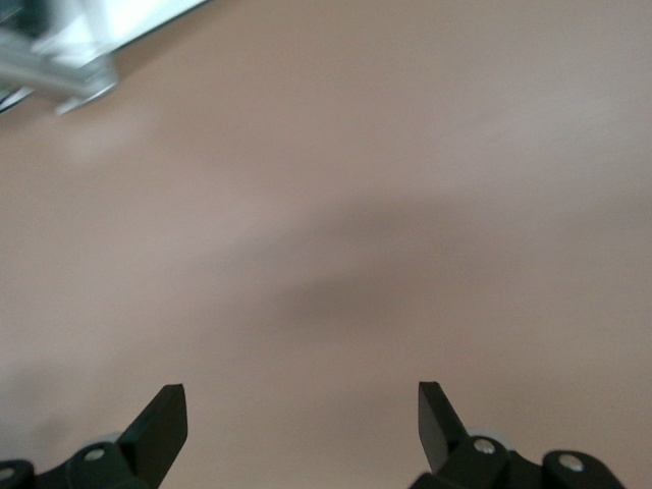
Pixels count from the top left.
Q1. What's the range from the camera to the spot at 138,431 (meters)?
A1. ~0.116m

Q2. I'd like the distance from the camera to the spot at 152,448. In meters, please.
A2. ~0.121m

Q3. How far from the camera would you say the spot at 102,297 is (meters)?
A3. ~0.488m

